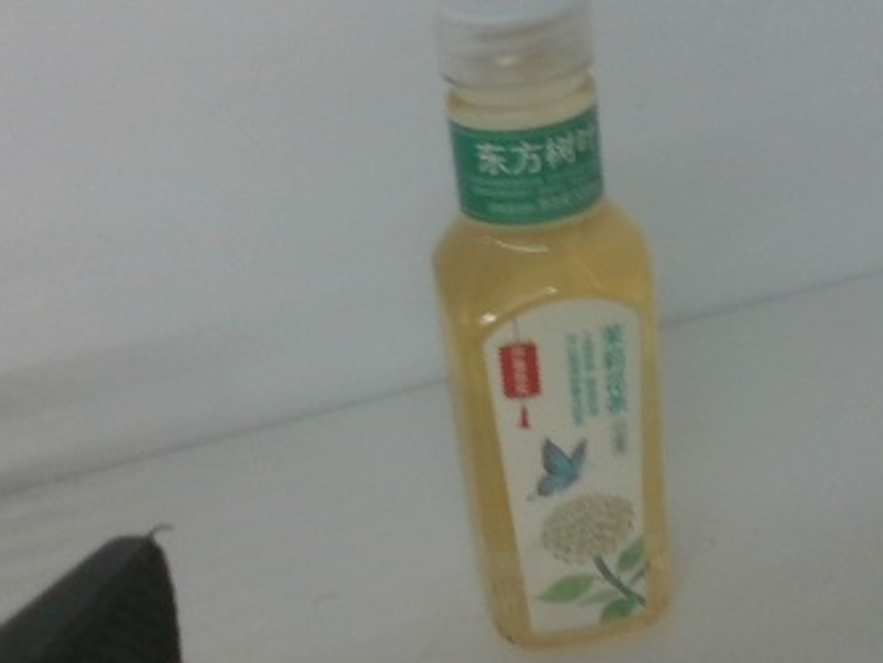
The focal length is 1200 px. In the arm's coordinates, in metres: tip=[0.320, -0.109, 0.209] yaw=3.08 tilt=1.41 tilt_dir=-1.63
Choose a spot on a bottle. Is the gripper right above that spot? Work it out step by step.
Bottle: at (552, 364)
Going straight down, the gripper lands: below the picture
Error right in the picture ≈ 0.006 m
Error up in the picture ≈ 0.195 m
Picture right, in the arm's axes = (cos(yaw), sin(yaw)) = (cos(3.08), sin(3.08)) = (-0.998, 0.062)
Picture up, in the arm's axes = (-sin(yaw), cos(yaw)) = (-0.062, -0.998)
Move = error right * picture right + error up * picture up = 0.006 * (-0.998, 0.062) + 0.195 * (-0.062, -0.998) = (-0.018, -0.194) m
Target = tip + move = (0.320, -0.109) + (-0.018, -0.194) = (0.302, -0.303) m
Distance to move = sqrt((-0.018)^2 + (-0.194)^2) = 0.195 m
Lined up (within 0.02 m)? 0.195 >= 0.02, so no
